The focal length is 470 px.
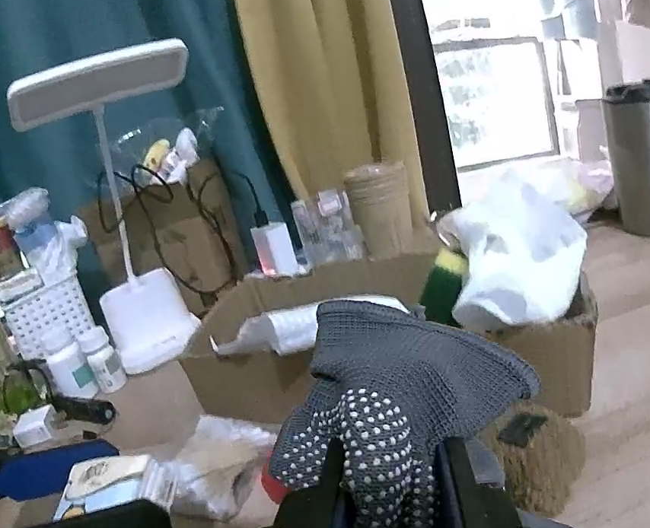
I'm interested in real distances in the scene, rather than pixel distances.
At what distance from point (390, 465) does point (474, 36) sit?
2.333 meters

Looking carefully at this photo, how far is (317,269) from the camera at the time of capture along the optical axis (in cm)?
38.1

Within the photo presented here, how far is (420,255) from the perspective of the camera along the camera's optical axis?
35.2cm

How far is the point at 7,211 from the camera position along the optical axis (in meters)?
0.412

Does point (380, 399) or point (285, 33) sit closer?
point (380, 399)

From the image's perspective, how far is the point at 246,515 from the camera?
236mm

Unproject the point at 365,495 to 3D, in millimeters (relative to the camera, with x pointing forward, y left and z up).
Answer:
(91, -8, -49)

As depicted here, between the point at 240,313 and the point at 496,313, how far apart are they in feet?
0.763

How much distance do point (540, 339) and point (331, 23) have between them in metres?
0.490

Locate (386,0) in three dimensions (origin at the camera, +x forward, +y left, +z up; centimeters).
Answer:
(49.4, -6.0, 31.7)

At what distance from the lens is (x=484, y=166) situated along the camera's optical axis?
2.203m

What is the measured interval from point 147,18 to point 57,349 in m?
0.465

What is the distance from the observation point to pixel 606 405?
0.754 feet

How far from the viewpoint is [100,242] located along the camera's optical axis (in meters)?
0.543

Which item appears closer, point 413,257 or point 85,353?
point 413,257

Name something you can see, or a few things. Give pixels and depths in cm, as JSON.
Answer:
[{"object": "grey dotted work glove", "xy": [402, 440], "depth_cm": 9.8}, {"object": "steel tumbler", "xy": [642, 158], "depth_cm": 40.2}]

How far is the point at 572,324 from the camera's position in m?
0.207

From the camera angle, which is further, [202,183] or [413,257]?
[202,183]
